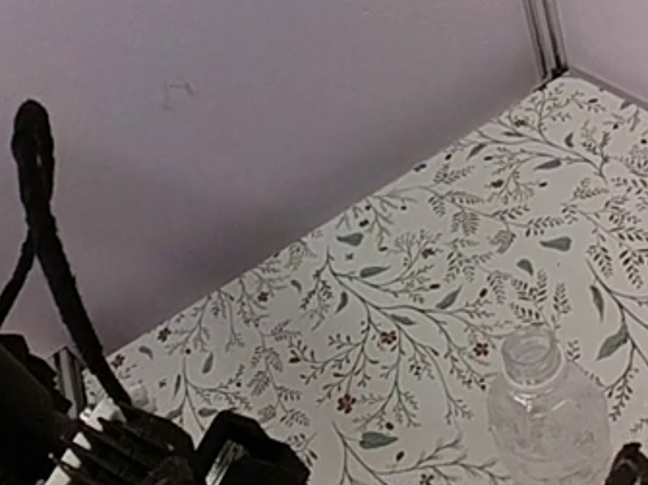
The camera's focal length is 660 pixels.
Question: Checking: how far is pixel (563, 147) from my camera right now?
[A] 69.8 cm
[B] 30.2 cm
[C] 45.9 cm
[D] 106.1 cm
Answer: [A] 69.8 cm

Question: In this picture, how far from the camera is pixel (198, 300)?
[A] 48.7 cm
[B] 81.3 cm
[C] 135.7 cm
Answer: [B] 81.3 cm

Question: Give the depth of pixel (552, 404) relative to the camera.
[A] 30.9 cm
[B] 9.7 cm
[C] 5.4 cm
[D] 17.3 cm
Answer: [A] 30.9 cm

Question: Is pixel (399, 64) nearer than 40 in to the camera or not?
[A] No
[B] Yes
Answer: [B] Yes

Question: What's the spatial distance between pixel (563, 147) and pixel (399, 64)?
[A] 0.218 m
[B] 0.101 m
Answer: [A] 0.218 m

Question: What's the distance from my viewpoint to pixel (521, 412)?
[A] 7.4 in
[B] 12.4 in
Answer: [B] 12.4 in

